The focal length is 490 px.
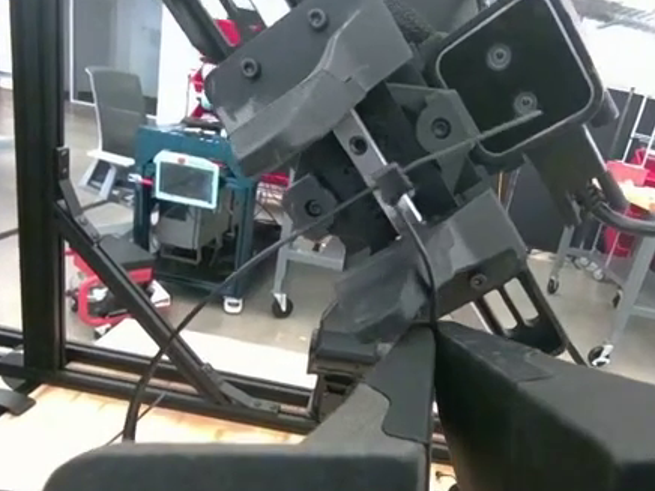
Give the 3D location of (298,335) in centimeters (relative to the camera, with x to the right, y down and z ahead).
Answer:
(-14.5, 46.7, 253.1)

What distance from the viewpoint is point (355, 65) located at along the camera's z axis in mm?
135

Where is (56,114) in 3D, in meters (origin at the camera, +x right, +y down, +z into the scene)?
(-0.283, -0.137, 0.547)

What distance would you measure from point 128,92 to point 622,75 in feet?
14.111

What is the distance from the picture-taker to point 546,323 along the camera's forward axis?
17.5 cm

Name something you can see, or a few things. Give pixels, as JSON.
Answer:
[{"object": "thin black zip tie", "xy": [424, 266]}]

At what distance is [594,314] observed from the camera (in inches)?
133.39

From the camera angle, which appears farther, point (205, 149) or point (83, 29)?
point (83, 29)

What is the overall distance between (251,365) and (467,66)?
24.71 inches

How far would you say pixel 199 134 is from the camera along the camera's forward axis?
252.0cm

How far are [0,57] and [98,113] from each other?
1632 millimetres

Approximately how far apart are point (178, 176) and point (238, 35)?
241.5cm

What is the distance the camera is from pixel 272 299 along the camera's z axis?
2845 mm

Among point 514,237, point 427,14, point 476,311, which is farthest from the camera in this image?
point 427,14

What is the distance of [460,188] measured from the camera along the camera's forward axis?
0.172m

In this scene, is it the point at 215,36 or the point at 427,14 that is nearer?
the point at 215,36

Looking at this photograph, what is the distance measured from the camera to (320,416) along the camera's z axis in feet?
1.959

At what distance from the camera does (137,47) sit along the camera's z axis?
14.819 ft
